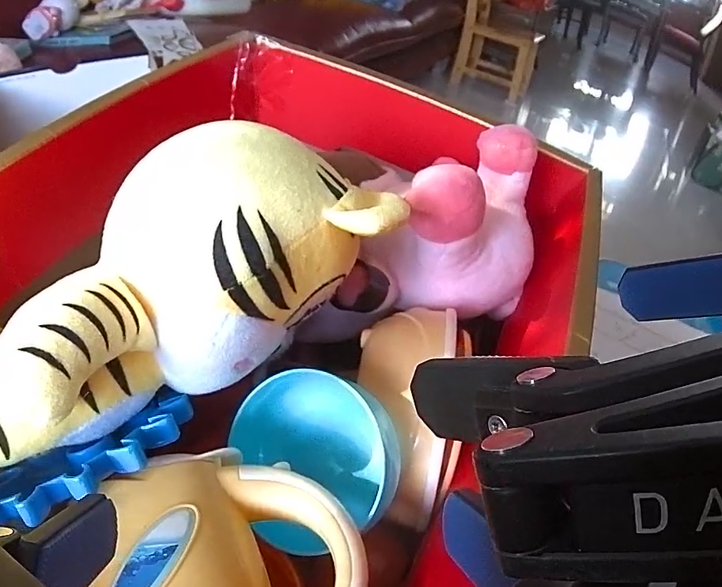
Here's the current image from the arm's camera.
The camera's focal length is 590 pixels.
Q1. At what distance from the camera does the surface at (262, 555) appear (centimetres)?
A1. ~20.8 centimetres

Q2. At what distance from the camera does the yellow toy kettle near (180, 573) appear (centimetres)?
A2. ~16.2 centimetres

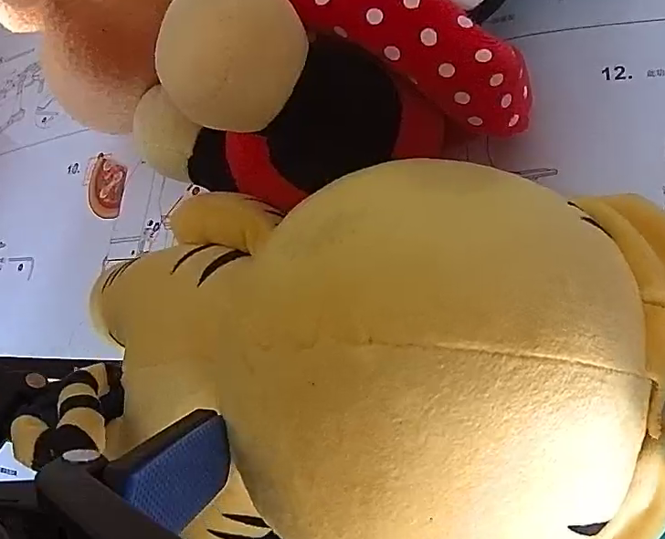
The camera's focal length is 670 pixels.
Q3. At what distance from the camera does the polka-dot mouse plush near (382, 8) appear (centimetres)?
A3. ~16.9 centimetres

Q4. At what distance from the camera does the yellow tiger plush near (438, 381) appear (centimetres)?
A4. ~11.2 centimetres

